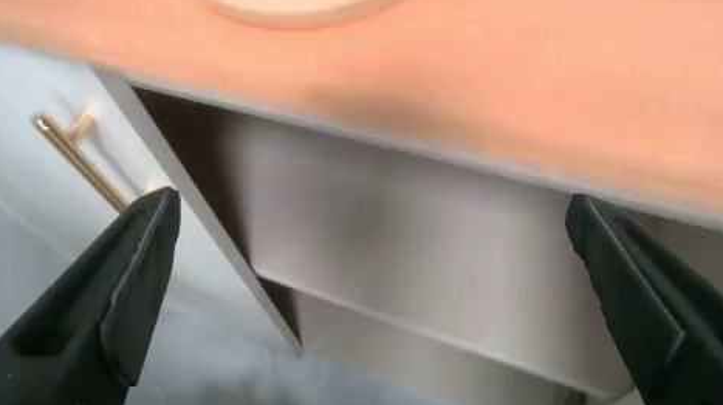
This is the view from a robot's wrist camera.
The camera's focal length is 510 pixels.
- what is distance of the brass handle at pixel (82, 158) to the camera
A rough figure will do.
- 0.33 meters
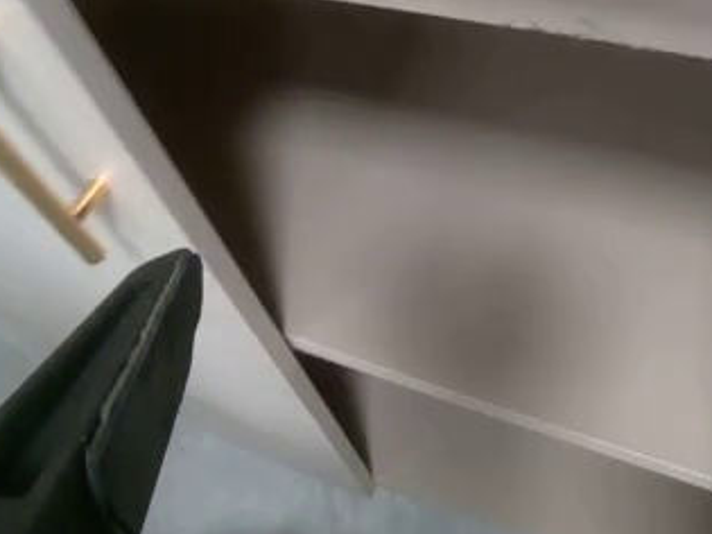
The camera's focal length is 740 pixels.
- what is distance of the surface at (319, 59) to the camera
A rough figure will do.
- 0.63 meters
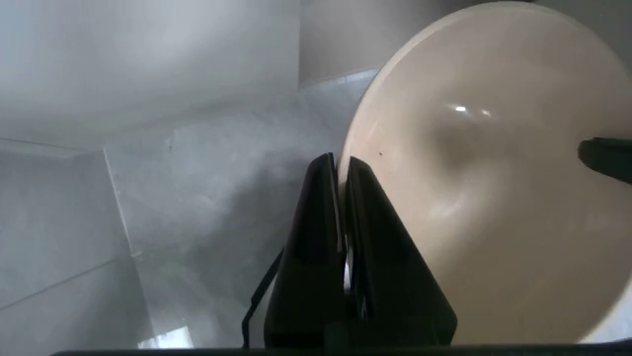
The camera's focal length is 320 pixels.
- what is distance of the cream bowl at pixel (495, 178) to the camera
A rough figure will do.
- 0.17 meters
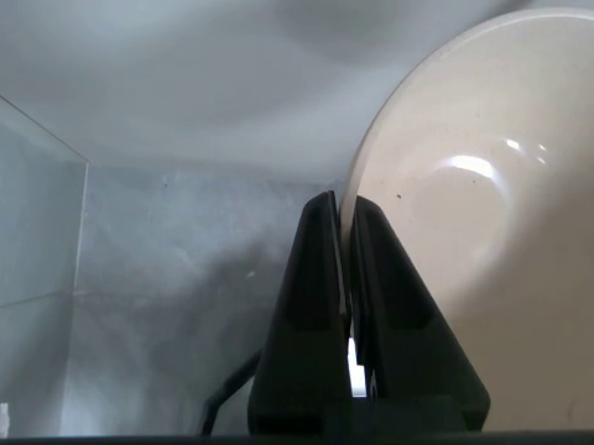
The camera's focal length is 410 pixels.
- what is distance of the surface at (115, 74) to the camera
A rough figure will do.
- 0.32 meters
